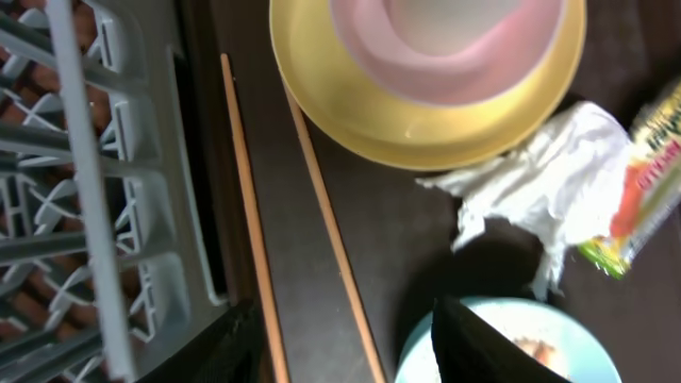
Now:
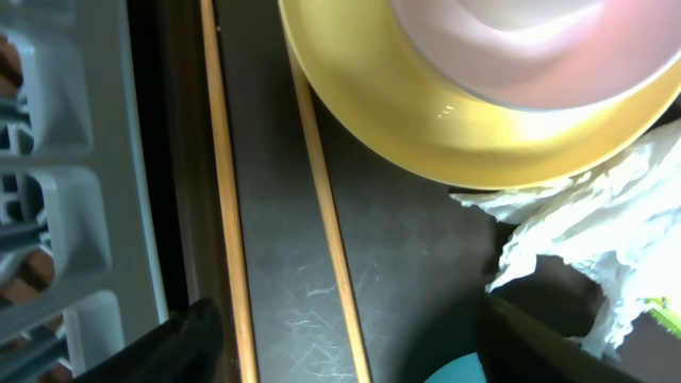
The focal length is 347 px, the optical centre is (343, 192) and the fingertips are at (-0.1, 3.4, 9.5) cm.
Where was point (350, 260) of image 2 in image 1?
[345, 241]
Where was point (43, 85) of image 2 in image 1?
[132, 123]
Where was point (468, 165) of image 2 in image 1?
[425, 153]
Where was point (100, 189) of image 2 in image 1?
[167, 187]
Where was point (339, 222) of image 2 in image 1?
[335, 213]
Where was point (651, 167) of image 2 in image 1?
[554, 140]
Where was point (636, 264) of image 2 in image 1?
[563, 216]
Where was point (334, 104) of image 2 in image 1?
[321, 121]
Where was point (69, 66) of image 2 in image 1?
[146, 110]
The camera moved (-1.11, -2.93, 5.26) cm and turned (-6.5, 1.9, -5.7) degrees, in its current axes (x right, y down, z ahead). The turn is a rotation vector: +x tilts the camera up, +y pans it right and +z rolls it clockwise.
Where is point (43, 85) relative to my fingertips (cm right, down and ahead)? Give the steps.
In image 1: (132, 123)
Lens distortion: small
With the camera's turn undone = (132, 123) rotated by (6.5, -1.9, 5.7) degrees = (119, 56)
Shift in x = 119 - 43 = 76 px
Pixels from centre = 119 - 343 = -224 px
Depth = (focal length * move right - pixels from centre * move ahead) / shift = (347 * (-1.11) - (-224) * 5.26) / 76 = (-385.17 - (-1178.24)) / 76 = 793.07 / 76 = 10.4 cm
Right of the camera = (x - centre x) * depth / focal length = (43 - 343) * 10.4 / 347 = -9.0 cm
Down from the camera = (y - centre y) * depth / focal length = (85 - 192) * 10.4 / 347 = -3.2 cm
Offset = (right, down, depth) - fingertips = (-9.0, -3.2, 10.4) - (-0.1, 3.4, 9.5) = (-8.9, -6.6, 0.9) cm
Would the fingertips close on that exact spot? no
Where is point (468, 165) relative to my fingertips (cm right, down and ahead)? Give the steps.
In image 1: (425, 153)
Lens distortion: small
With the camera's turn undone = (425, 153) rotated by (6.5, -1.9, 5.7) degrees = (420, 121)
Shift in x = 420 - 468 = -48 px
Pixels from centre = 420 - 343 = 77 px
Depth = (focal length * move right - pixels from centre * move ahead) / shift = (347 * (-1.11) - 77 * 5.26) / (-48) = (-385.17 - 405.02) / (-48) = -790.19 / (-48) = 16.5 cm
Right of the camera = (x - centre x) * depth / focal length = (468 - 343) * 16.5 / 347 = 5.9 cm
Down from the camera = (y - centre y) * depth / focal length = (165 - 192) * 16.5 / 347 = -1.3 cm
Offset = (right, down, depth) - fingertips = (5.9, -1.3, 16.5) - (-0.1, 3.4, 9.5) = (6.0, -4.7, 7.0) cm
Would the fingertips close on that exact spot? no
